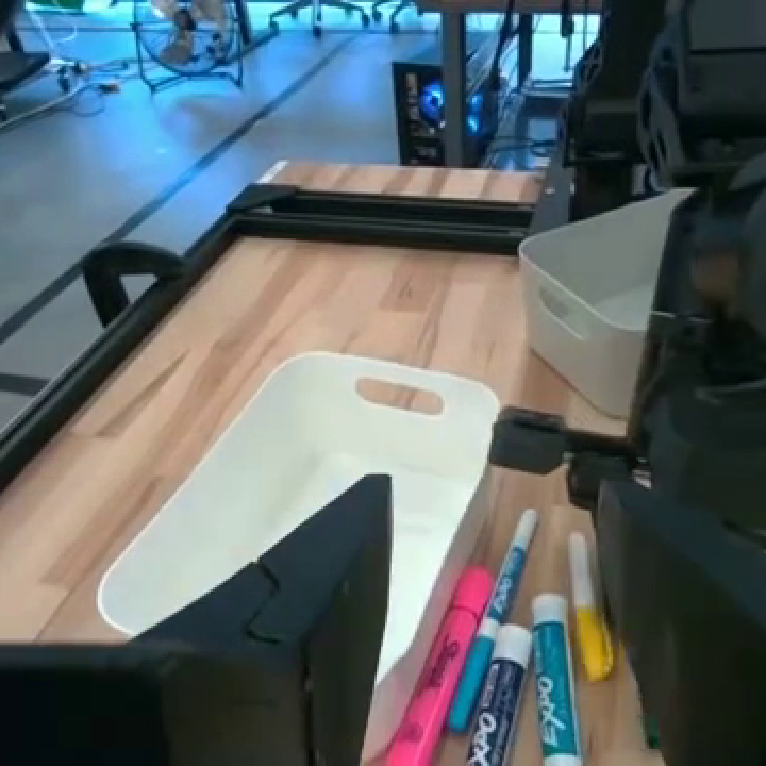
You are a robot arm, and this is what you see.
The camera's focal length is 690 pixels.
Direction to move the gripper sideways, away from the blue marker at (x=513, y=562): left.
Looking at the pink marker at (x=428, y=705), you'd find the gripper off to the right in this shot.
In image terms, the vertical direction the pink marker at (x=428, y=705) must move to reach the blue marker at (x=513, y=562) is up.
